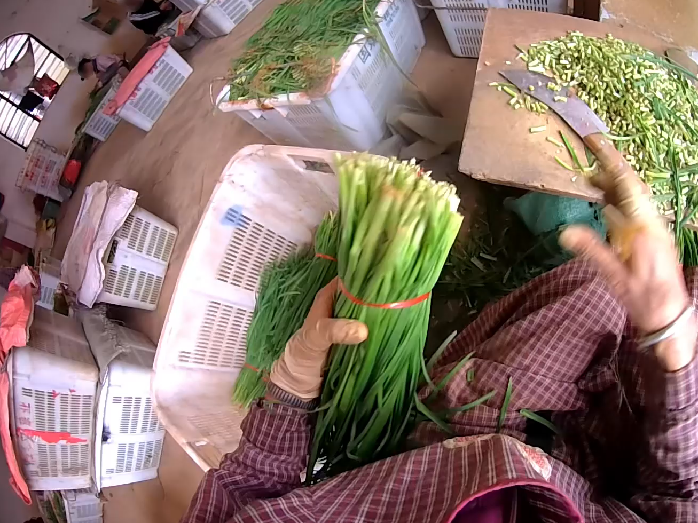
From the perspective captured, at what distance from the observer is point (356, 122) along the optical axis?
2.629 ft

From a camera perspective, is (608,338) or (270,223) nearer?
(608,338)

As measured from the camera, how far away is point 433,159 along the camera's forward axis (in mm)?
829

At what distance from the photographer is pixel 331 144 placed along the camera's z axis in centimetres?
91.6

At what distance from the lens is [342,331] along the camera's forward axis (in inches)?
11.04

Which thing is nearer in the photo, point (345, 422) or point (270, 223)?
point (345, 422)

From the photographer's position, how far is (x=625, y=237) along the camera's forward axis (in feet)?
0.585

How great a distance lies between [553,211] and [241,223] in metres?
0.694

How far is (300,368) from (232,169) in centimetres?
56.4

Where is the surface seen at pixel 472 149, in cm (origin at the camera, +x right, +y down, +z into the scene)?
(17.0, -15.8, 41.9)

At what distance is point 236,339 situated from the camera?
0.850 metres

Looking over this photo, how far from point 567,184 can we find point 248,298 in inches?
30.78

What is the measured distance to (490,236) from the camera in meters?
0.730

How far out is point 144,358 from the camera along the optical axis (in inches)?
39.23

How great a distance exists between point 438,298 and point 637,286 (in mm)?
605

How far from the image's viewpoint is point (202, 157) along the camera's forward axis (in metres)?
1.513

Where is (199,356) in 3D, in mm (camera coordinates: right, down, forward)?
(-384, 239, 751)

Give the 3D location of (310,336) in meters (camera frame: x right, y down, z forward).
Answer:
(-0.037, 0.071, 0.308)

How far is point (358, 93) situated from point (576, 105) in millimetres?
575

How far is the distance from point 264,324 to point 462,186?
649mm
